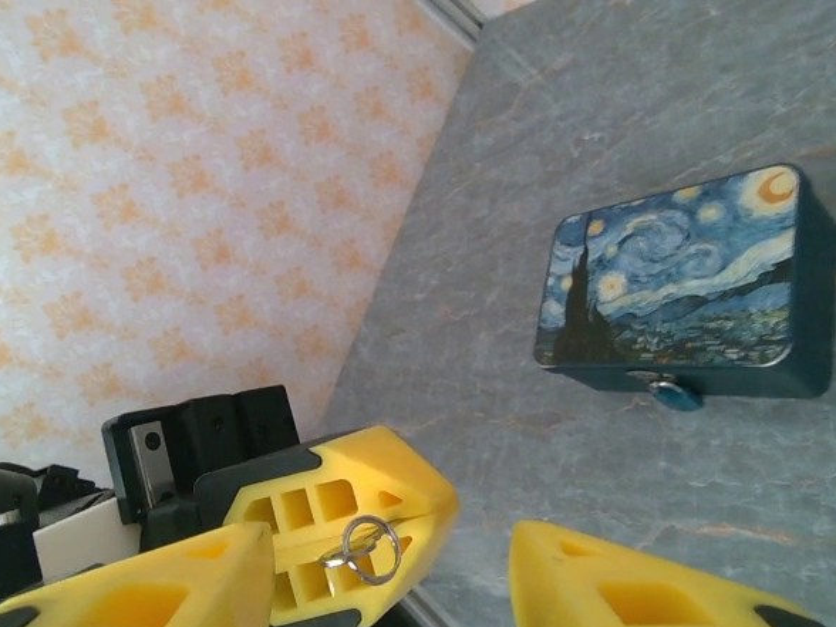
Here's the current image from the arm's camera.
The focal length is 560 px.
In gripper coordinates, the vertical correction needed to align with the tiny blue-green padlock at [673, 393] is 13.1 centimetres down.
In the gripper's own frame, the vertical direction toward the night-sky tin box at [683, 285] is down.
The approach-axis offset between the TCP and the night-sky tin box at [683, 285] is 26.4 centimetres.
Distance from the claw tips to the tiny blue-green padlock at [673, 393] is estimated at 35.0 centimetres.
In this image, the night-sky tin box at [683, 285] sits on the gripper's right.
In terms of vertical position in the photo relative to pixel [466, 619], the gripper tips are further up.
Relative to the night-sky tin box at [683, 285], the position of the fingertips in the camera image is lower.
